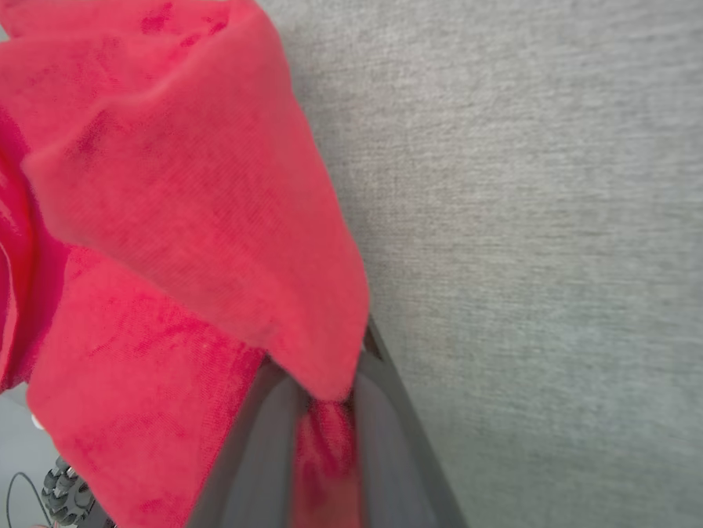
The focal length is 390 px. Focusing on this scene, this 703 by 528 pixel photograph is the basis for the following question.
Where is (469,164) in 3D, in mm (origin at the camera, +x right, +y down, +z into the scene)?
(32, -27, 108)

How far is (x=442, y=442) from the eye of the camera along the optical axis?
118 millimetres

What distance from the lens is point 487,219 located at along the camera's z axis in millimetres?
107

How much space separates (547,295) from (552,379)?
2.2 cm

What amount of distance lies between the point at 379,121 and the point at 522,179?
4.3cm

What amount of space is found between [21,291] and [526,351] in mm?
181

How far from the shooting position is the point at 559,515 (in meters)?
0.109

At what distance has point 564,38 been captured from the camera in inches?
3.86

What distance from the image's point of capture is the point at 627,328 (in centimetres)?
9.8

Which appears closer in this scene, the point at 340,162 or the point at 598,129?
the point at 598,129

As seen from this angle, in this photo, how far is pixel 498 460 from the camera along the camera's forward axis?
0.113 metres

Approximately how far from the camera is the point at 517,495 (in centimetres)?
11.2

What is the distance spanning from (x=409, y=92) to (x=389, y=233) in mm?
41

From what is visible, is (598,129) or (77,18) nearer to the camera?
(598,129)

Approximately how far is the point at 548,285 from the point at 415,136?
0.177 feet

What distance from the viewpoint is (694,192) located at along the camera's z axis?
91mm

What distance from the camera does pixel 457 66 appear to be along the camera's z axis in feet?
0.352

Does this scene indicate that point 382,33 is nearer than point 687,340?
No

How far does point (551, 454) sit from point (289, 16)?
0.154 meters

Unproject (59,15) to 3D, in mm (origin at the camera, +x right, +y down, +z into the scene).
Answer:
(-100, -86, 120)

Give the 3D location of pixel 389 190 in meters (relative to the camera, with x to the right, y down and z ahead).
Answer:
(0.011, -0.022, 0.117)
